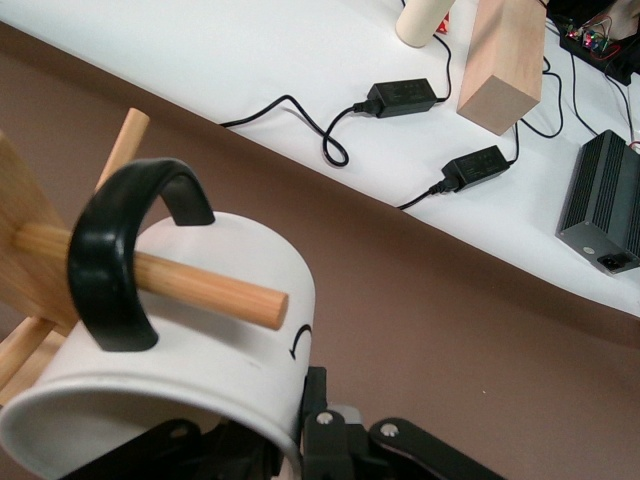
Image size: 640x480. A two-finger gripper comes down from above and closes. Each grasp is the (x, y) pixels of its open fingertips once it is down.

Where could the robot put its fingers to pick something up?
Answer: [[376, 80], [403, 123]]

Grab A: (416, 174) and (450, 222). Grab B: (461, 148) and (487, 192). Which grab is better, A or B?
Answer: B

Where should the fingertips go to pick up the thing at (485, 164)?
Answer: [[453, 156], [475, 191]]

